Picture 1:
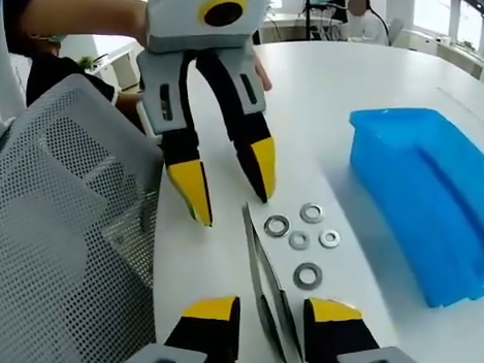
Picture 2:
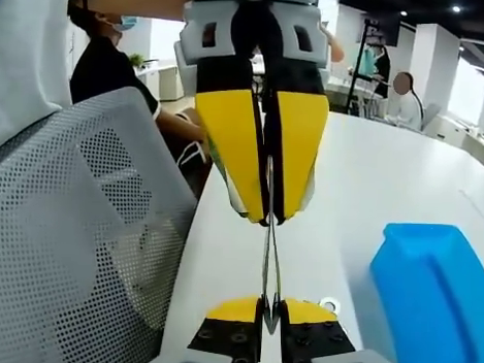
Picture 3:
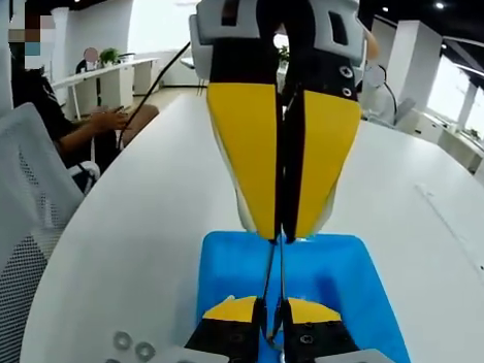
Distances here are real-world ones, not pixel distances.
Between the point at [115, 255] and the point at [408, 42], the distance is 471.0 centimetres.
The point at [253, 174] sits 6.2 centimetres from the camera.
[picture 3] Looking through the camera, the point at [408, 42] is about 252.2 centimetres away.
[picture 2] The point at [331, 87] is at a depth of 195.2 centimetres.
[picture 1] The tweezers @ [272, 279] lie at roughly 13.1 centimetres from the camera.
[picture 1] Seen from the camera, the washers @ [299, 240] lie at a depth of 14.8 centimetres.
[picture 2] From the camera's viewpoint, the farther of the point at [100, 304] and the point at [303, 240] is the point at [303, 240].
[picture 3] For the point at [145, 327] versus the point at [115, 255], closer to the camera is the point at [145, 327].
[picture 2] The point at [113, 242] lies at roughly 17.7 centimetres from the camera.
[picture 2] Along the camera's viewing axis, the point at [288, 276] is 17.8 centimetres out.
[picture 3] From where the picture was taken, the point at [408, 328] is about 12.2 centimetres away.
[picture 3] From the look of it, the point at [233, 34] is 6.8 centimetres from the camera.
